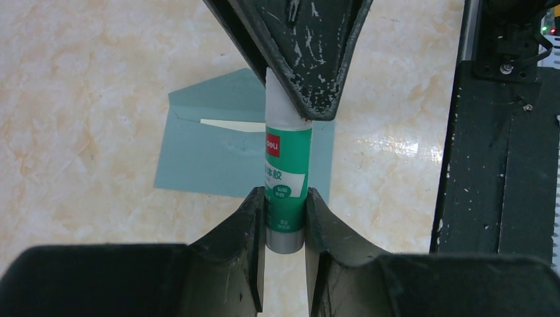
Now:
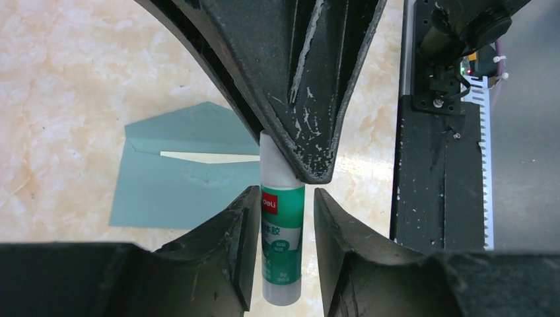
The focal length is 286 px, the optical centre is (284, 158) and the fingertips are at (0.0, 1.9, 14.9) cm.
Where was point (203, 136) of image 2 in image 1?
[241, 104]
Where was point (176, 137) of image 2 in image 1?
[215, 104]
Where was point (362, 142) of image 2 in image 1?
[410, 114]
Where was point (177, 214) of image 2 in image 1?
[214, 181]
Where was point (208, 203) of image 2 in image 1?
[243, 171]
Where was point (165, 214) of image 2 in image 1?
[204, 180]
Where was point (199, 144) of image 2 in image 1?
[236, 112]
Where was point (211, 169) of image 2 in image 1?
[248, 137]
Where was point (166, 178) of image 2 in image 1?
[205, 145]
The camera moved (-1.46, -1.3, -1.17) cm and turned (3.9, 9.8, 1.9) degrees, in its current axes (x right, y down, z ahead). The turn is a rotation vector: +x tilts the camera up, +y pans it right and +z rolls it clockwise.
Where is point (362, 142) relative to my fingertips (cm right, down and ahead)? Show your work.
Same point in image 1: (410, 114)
Lens distortion: small
Corrected for the turn = (410, 114) rotated by (-3.9, -9.8, -1.9) degrees = (353, 133)
Disparity in x = 353 - 362 = -9 px, too small to triangulate
Depth by eye ≈ 38.9 cm
Right of the camera = (x - centre x) × depth / focal length = (362 - 284) × 38.9 / 286 = 10.6 cm
Down from the camera = (y - centre y) × depth / focal length = (142 - 158) × 38.9 / 286 = -2.2 cm
Offset = (right, down, depth) - fingertips = (10.6, -2.2, 38.9) - (0.0, 1.9, 14.9) = (10.6, -4.1, 24.0) cm
Would closing now pinch that exact spot? no
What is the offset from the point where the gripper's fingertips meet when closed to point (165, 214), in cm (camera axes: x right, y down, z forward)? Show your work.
Same point in image 1: (204, 180)
Lens distortion: small
Corrected for the turn = (204, 180) rotated by (-3.9, -9.8, -1.9) degrees = (148, 206)
Disparity in x = 148 - 165 = -17 px
Pixels from centre = 148 - 284 = -136 px
Depth = (focal length × move right - pixels from centre × move ahead) / disparity = (286 × (-1.46) - (-136) × (-1.17)) / (-17) = (-417.56 - 159.12) / (-17) = -576.68 / (-17) = 33.9 cm
Right of the camera = (x - centre x) × depth / focal length = (165 - 284) × 33.9 / 286 = -14.1 cm
Down from the camera = (y - centre y) × depth / focal length = (214 - 158) × 33.9 / 286 = 6.6 cm
Offset = (right, down, depth) - fingertips = (-14.1, 6.6, 33.9) - (0.0, 1.9, 14.9) = (-14.1, 4.7, 19.0) cm
Would closing now pinch that exact spot? no
